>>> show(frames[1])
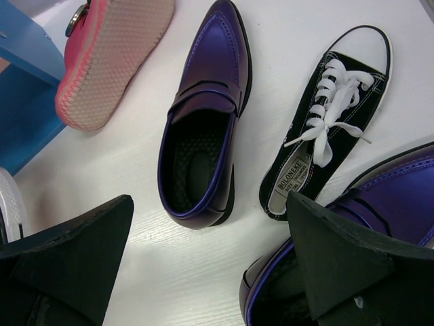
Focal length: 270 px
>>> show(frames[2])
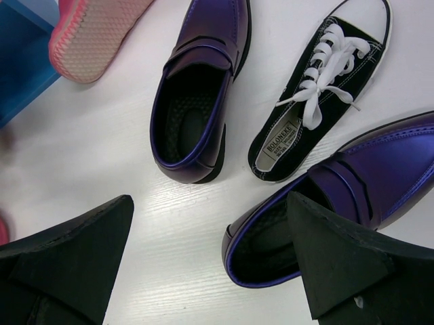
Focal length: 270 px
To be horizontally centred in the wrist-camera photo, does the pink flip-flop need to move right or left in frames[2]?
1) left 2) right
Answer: 2
